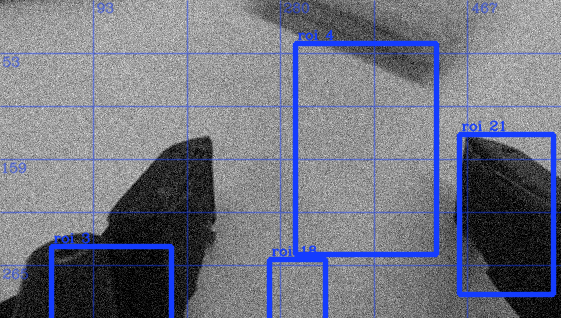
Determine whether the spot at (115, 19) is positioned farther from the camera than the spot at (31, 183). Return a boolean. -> true
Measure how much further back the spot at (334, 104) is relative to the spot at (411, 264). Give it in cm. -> 2.3 cm
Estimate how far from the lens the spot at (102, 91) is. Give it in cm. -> 13.0 cm
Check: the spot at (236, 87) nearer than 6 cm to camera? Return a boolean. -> false
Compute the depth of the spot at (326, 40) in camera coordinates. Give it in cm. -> 13.5 cm
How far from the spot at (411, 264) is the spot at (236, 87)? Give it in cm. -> 7.2 cm
